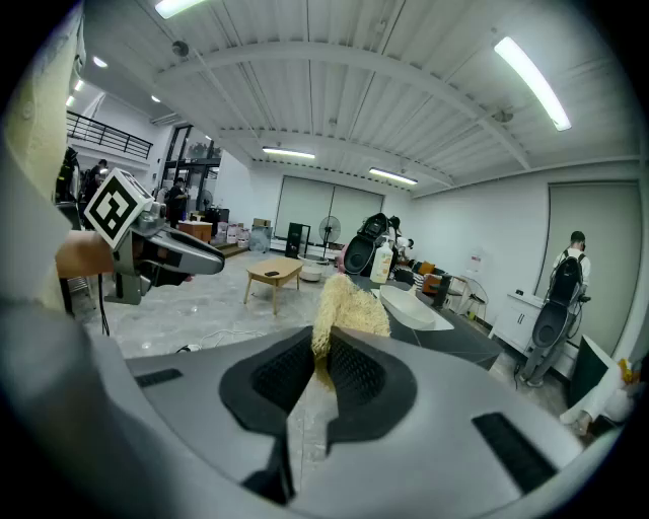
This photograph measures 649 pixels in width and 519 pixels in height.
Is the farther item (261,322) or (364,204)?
(364,204)

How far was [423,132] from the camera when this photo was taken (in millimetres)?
1821

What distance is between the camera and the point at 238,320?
1.368 metres

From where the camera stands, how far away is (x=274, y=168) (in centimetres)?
463.1

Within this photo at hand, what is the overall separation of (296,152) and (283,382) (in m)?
3.678

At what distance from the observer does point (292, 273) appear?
1.916 m

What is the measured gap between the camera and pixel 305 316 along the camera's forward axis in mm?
1720

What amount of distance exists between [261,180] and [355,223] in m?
3.505

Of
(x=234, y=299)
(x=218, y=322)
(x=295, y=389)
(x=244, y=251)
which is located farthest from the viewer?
(x=244, y=251)

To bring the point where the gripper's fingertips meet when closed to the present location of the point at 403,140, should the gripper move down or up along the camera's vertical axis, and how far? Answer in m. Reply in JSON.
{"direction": "up", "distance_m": 2.117}

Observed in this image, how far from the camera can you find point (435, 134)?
174.7 centimetres

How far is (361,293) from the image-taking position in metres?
0.135

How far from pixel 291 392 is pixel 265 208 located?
5.354 m

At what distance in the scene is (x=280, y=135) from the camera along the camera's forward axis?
8.852 feet

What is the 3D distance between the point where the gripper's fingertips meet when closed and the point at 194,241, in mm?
236

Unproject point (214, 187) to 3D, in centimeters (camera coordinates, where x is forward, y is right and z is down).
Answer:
(467.5, -403.8, -244.5)

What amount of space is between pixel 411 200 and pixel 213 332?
6.227 m

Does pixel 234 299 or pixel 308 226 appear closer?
pixel 234 299

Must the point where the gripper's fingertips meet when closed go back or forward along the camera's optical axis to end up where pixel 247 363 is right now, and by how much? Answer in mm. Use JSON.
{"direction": "back", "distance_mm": 51}

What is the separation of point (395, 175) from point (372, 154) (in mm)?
754

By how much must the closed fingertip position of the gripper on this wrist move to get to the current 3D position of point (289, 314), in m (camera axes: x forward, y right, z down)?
(1.594, -0.399, 0.670)

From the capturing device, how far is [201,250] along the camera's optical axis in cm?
17.7

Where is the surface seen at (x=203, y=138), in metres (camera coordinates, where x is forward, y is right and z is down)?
(3.853, -4.354, -4.151)

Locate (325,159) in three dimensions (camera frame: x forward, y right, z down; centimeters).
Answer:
(389.2, 2.7, -262.3)

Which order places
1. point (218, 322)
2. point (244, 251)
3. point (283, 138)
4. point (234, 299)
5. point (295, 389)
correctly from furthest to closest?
point (244, 251) > point (283, 138) > point (234, 299) > point (218, 322) > point (295, 389)

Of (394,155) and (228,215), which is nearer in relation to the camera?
(394,155)

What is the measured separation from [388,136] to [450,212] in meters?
2.450
